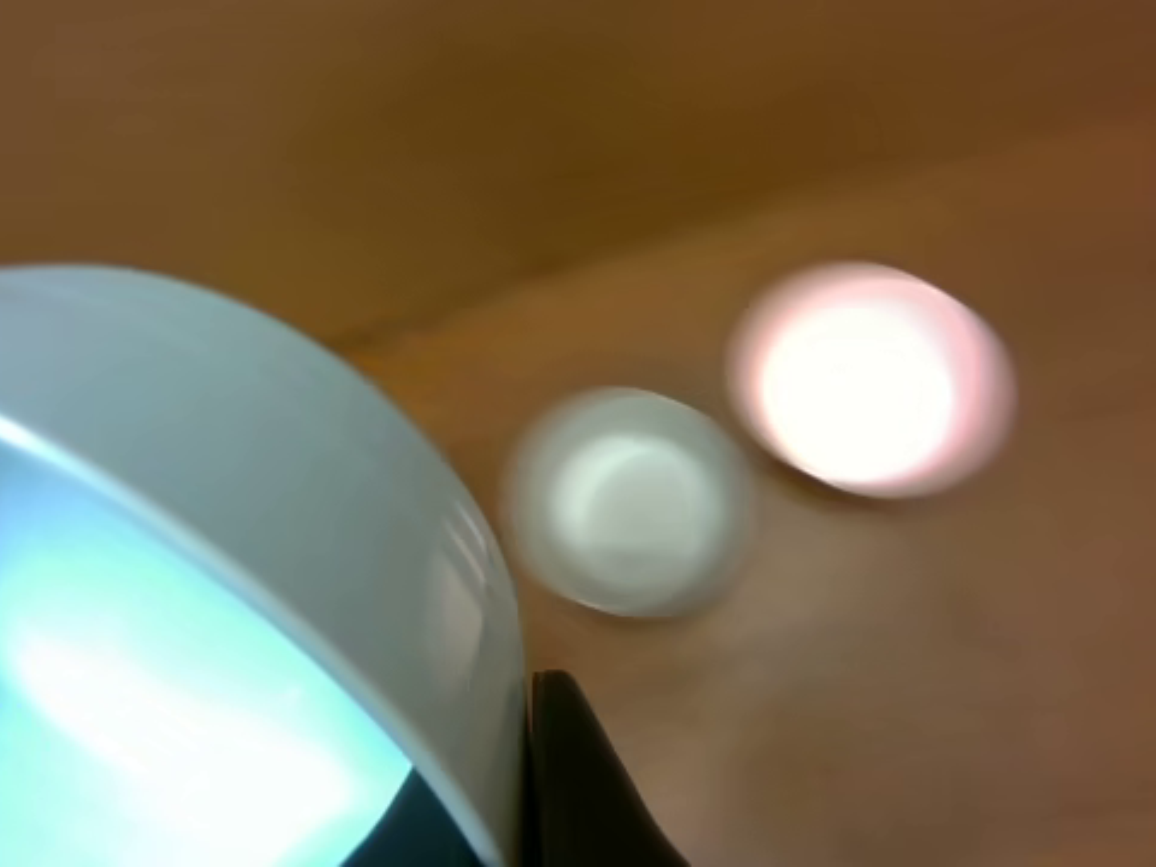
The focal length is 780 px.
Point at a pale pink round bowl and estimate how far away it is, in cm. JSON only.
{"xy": [868, 364], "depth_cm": 44.3}
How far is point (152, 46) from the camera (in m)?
0.31
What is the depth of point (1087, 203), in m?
0.43
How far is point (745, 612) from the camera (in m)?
0.42
